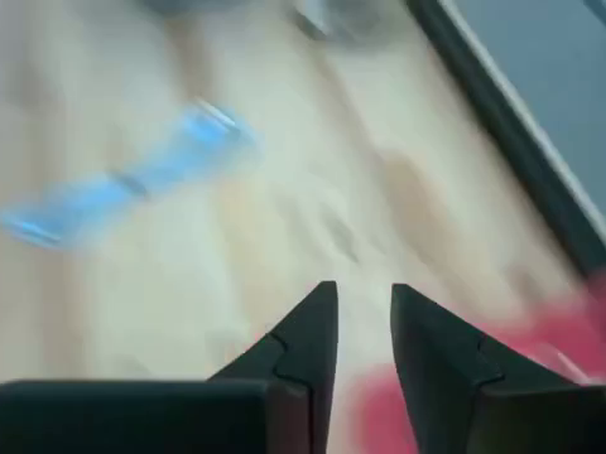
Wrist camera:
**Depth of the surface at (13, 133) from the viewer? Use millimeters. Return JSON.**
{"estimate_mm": 339}

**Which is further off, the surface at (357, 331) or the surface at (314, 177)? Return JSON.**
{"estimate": "surface at (314, 177)"}

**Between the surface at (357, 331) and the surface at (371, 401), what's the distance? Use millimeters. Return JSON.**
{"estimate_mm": 44}

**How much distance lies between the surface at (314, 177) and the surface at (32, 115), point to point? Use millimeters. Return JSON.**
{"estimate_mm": 238}

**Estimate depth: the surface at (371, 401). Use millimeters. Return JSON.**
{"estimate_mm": 249}

